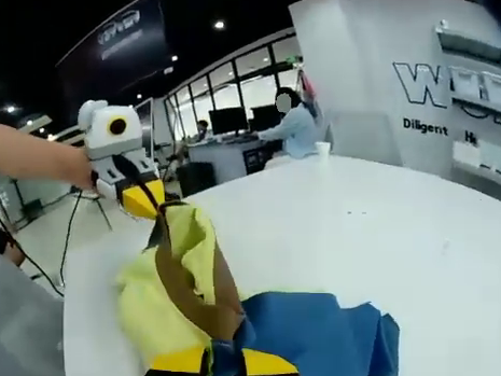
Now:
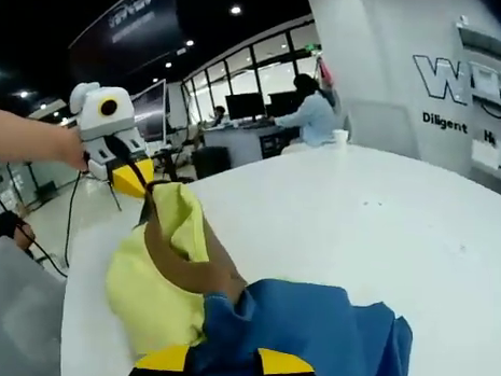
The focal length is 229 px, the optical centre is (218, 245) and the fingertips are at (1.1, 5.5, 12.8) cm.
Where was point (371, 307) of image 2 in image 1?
[358, 308]
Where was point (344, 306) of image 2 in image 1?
[333, 309]
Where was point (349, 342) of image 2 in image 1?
[341, 337]
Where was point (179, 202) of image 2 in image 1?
[192, 225]
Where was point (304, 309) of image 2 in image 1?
[297, 316]
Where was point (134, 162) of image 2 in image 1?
[144, 182]
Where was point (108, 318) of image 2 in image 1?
[114, 331]
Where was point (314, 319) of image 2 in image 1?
[307, 324]
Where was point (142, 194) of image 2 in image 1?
[154, 216]
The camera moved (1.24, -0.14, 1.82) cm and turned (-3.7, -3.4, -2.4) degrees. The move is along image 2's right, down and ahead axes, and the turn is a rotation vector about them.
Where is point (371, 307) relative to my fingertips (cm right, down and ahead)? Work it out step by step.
Same point in image 1: (358, 308)
Lens distortion: too large to triangulate
Depth ~ 18.5 cm
Right of the camera ~ 15.2 cm
Down from the camera ~ 6.2 cm
From the fingertips = (right, down, depth) - fingertips = (15.2, 6.2, 18.5) - (1.1, 5.5, 12.8) = (14.1, 0.7, 5.7) cm
Between the fingers? no
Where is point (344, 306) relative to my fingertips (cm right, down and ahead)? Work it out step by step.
Same point in image 1: (333, 309)
Lens distortion: too large to triangulate
Depth ~ 15.2 cm
Right of the camera ~ 9.7 cm
Down from the camera ~ 4.7 cm
From the fingertips = (right, down, depth) - fingertips = (9.7, 4.7, 15.2) - (1.1, 5.5, 12.8) = (8.6, -0.8, 2.4) cm
Between the fingers? no
